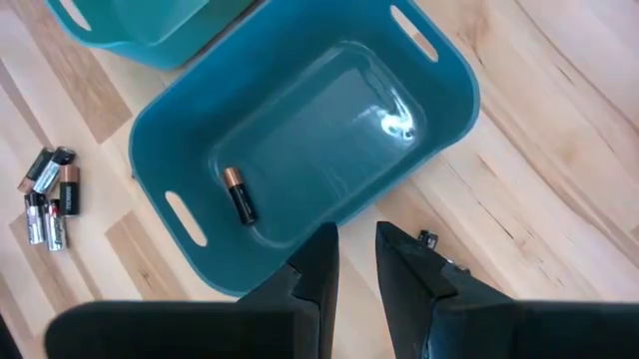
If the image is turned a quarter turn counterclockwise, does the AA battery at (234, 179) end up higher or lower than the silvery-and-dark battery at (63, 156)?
higher
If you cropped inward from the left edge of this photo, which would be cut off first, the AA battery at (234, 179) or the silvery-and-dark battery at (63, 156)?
the silvery-and-dark battery
